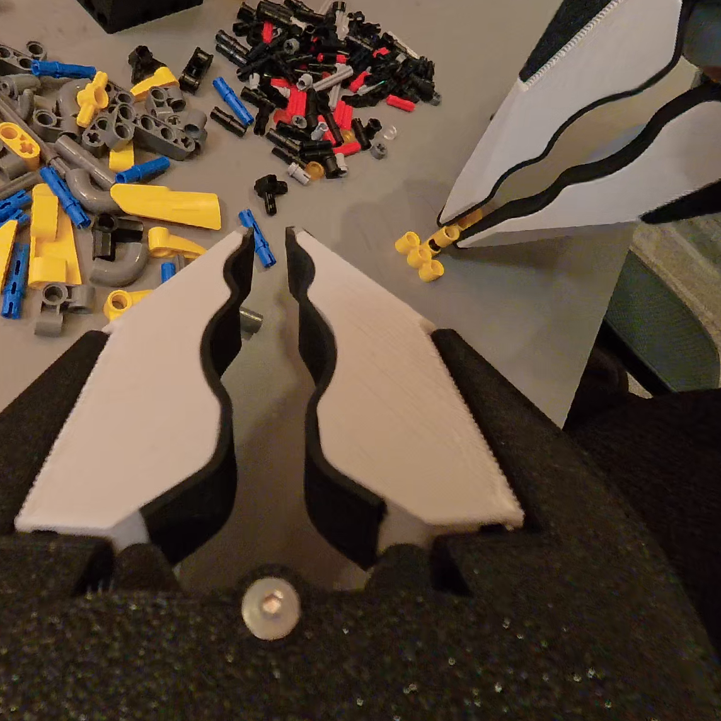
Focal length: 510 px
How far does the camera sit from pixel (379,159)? 0.238 m
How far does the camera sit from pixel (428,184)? 0.251 m
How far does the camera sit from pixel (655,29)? 0.148 m
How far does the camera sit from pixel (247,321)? 0.169 m
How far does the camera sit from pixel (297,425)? 0.175 m
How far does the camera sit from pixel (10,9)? 0.155 m
